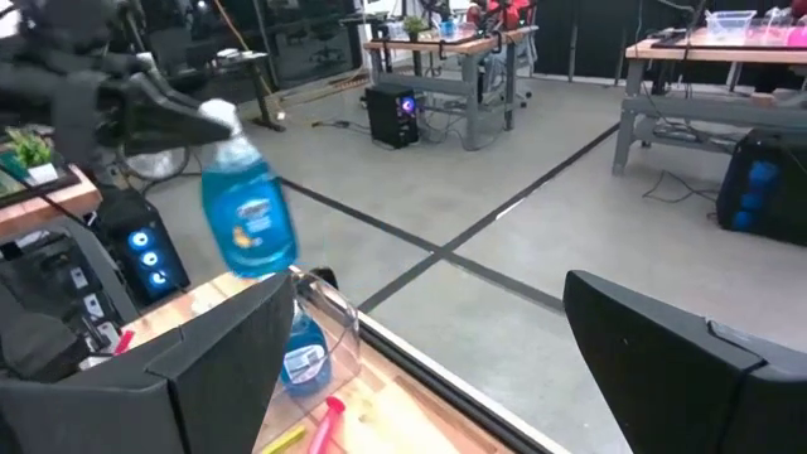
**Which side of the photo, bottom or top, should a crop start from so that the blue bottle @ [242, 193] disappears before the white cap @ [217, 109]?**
bottom

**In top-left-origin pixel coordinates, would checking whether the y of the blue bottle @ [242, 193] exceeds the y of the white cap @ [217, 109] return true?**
yes

